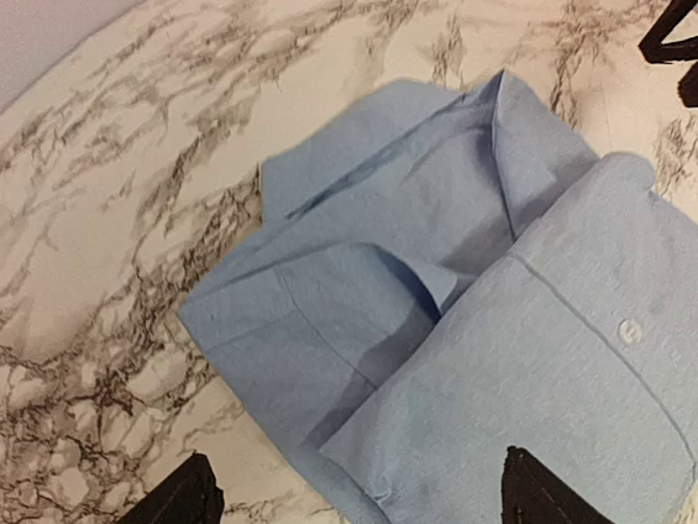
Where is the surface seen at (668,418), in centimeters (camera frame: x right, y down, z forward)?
(14.5, 7.1, 14.1)

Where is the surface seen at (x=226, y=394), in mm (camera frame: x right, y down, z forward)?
(-64, 69, 203)

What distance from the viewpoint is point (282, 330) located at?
0.20 m

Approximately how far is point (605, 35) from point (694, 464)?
385 millimetres

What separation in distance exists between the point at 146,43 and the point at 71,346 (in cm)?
27.2

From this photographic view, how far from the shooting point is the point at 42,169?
10.44 inches

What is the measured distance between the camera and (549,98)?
281mm

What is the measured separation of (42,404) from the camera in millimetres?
198

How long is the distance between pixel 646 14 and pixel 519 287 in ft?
1.48

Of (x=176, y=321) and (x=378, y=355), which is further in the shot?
(x=176, y=321)

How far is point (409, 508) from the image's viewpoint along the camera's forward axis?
0.16m

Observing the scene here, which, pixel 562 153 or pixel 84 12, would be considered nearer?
pixel 562 153

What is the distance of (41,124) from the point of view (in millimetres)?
285

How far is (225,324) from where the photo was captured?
7.76 inches

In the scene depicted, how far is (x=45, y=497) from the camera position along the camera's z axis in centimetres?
17.6

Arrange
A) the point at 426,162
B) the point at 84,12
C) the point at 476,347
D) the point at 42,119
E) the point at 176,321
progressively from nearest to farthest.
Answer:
the point at 476,347 → the point at 176,321 → the point at 426,162 → the point at 42,119 → the point at 84,12

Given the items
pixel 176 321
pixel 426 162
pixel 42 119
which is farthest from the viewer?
pixel 42 119

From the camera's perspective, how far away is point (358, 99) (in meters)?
0.28

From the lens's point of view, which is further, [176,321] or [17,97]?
[17,97]

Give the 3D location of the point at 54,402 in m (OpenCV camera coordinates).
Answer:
(-0.178, 0.084, 0.199)

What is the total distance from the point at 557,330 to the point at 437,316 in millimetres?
57

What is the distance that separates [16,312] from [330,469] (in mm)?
230

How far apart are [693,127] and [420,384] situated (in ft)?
1.15
